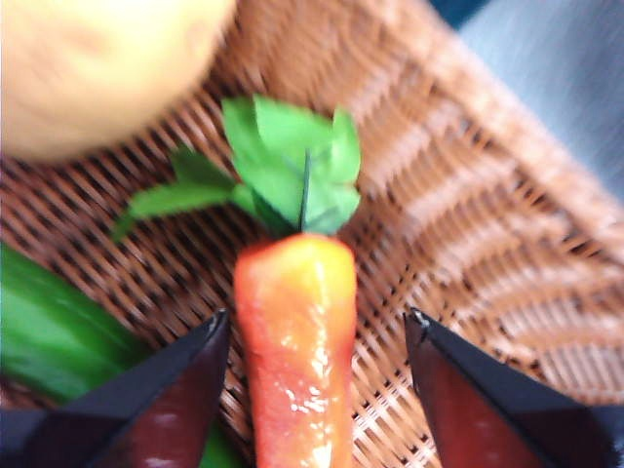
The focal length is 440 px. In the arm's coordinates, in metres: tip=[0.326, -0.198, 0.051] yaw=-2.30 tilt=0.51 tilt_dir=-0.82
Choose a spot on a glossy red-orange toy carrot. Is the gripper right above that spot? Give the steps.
Glossy red-orange toy carrot: pixel (294, 340)
Where the gripper would land: (319, 324)
Gap right in the image ~ -0.007 m
Gap up in the image ~ -0.004 m
Image right, in the arm's axes = (cos(yaw), sin(yaw)) = (cos(-2.30), sin(-2.30)) = (-0.666, -0.746)
Image up, in the arm's axes = (-sin(yaw), cos(yaw)) = (0.746, -0.666)
Move = gap right * image right + gap up * image up = -0.007 * (-0.666, -0.746) + (-0.004) * (0.746, -0.666) = (0.002, 0.008) m
Goal = tip + move = (0.326, -0.198) + (0.002, 0.008) = (0.328, -0.190) m
Length of the move = sqrt(0.002**2 + 0.008**2) = 0.008 m
Lined up (within 0.02 m)? 0.008 < 0.02, so yes
